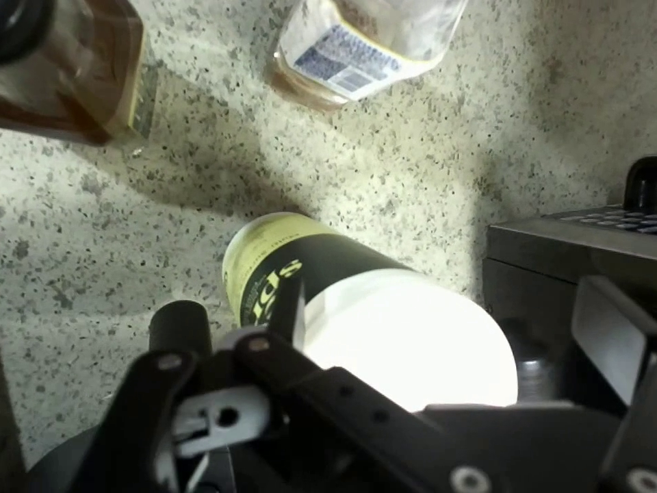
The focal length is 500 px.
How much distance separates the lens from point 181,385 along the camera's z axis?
0.10 meters

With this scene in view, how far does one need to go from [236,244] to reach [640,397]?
0.901ft

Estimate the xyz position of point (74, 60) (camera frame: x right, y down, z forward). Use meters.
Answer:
(-0.080, -0.059, 0.162)

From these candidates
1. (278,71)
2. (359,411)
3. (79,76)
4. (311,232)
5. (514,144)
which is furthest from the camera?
(514,144)

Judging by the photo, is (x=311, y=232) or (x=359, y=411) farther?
(x=311, y=232)

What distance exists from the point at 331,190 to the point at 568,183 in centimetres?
21.0

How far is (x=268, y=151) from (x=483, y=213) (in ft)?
0.59

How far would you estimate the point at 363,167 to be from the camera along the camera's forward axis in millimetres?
368

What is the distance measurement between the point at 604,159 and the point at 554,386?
20.2cm

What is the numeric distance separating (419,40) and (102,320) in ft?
0.87

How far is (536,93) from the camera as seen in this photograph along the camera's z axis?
39.9 centimetres

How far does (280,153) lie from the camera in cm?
35.0

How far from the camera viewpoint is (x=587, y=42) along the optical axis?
0.41 m

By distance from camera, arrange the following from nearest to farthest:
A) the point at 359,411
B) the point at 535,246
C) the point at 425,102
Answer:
1. the point at 359,411
2. the point at 535,246
3. the point at 425,102

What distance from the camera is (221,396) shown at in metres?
0.11

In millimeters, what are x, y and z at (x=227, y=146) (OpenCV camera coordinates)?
(-68, -67, 340)

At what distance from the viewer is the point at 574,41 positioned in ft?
1.32

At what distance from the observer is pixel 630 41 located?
0.42 m

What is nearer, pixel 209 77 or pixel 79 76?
pixel 79 76

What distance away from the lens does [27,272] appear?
31.9 centimetres

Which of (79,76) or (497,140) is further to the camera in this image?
(497,140)

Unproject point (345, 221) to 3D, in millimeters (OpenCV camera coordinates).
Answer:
(13, -19, 370)

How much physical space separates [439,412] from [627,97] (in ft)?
1.43
